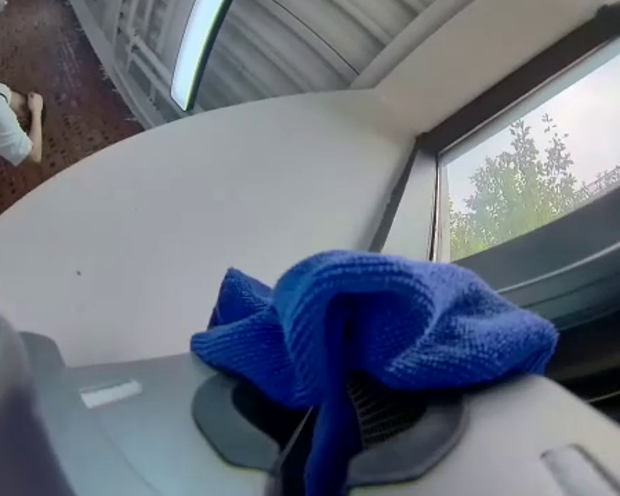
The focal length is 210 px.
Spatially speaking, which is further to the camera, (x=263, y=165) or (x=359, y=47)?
(x=359, y=47)

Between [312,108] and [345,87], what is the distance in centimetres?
87.2

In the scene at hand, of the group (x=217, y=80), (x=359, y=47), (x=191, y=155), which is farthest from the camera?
(x=217, y=80)

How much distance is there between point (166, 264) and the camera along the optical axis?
0.151 meters

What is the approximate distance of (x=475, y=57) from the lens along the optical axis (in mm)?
409

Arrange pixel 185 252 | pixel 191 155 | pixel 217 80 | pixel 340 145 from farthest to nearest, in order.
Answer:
pixel 217 80
pixel 340 145
pixel 191 155
pixel 185 252

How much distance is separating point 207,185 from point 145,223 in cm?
6.8

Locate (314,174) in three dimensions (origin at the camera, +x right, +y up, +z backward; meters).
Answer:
(0.005, 0.103, -0.283)

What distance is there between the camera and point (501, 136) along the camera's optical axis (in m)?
0.486

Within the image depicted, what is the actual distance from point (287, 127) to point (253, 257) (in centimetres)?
21.2

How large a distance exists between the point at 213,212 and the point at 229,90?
1662mm

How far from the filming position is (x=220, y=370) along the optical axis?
74mm

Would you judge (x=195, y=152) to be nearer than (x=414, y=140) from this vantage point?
Yes

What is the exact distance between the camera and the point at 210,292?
0.164 m

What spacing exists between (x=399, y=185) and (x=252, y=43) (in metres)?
1.422

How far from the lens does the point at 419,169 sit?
44.8cm

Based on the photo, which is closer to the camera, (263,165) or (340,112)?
(263,165)

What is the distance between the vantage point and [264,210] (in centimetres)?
21.9

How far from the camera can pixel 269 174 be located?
238 millimetres

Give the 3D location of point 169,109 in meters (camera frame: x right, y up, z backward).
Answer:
(-1.220, 1.117, -1.388)

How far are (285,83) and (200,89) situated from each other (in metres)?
0.878

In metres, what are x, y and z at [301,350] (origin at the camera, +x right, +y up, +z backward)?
(-0.003, -0.034, -0.066)

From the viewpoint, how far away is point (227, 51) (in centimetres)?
107.0
